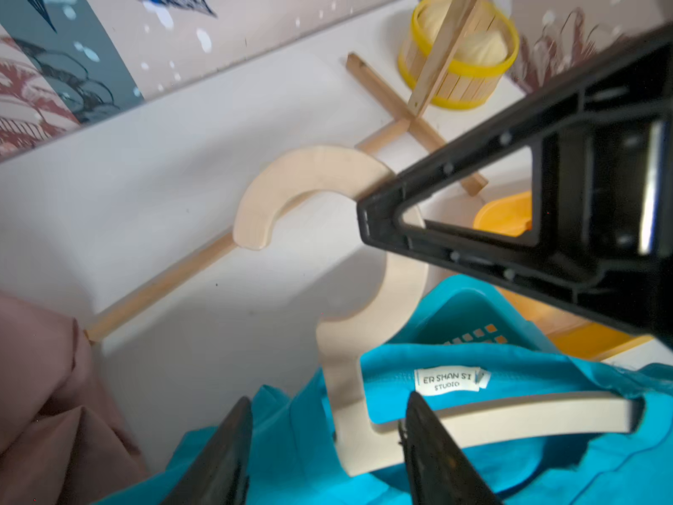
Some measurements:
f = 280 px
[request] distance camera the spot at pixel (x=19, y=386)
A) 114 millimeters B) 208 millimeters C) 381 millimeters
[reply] B
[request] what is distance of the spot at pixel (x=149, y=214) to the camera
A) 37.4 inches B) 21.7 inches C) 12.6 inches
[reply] C
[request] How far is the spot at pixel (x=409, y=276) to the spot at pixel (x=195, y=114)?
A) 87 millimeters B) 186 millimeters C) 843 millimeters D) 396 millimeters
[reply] D
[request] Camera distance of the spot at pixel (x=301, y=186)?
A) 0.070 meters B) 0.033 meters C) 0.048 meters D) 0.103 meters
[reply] D
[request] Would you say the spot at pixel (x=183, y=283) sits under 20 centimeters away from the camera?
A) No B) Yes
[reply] A
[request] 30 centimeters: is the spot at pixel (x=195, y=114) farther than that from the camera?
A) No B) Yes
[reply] B
